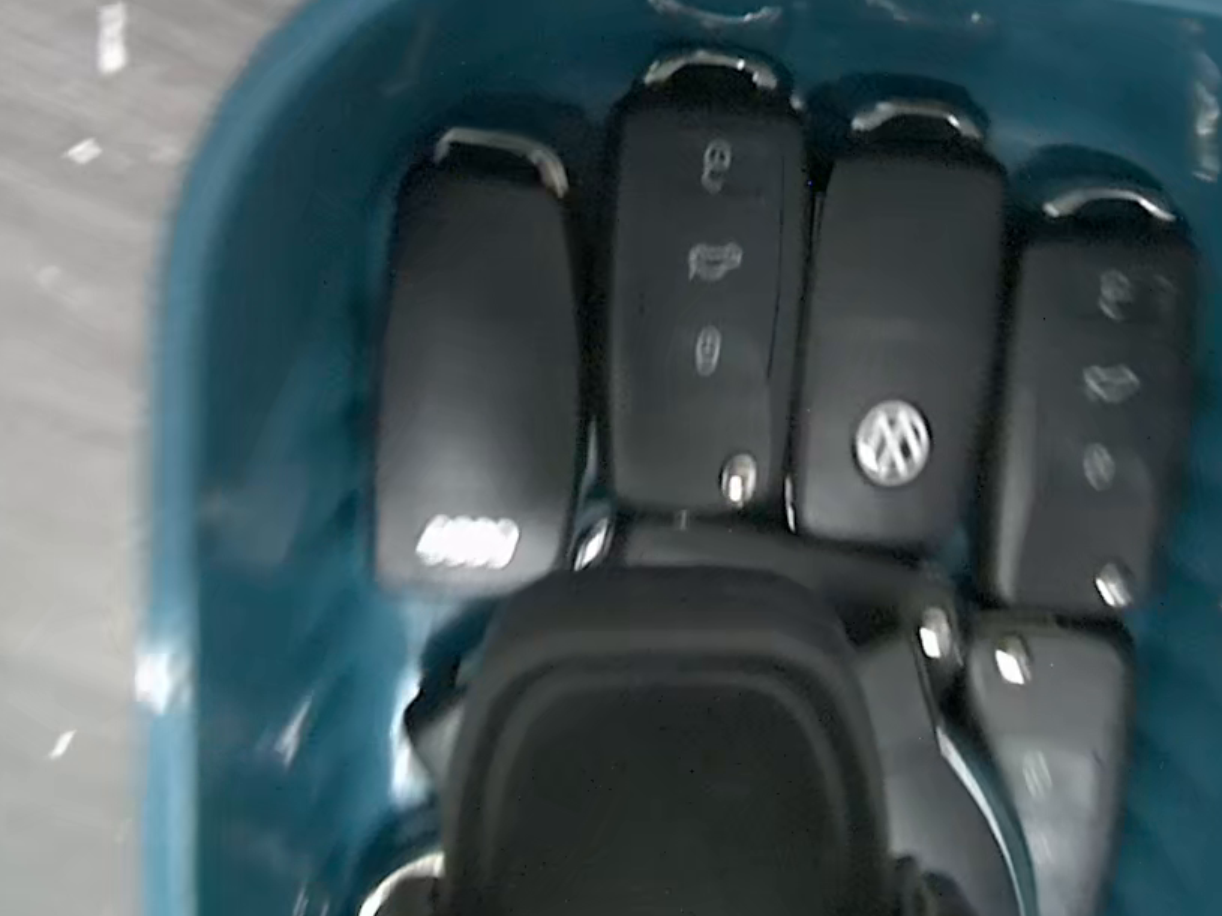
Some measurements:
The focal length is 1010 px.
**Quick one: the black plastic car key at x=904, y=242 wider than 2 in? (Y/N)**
N.

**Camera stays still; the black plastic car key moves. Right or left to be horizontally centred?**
Left.

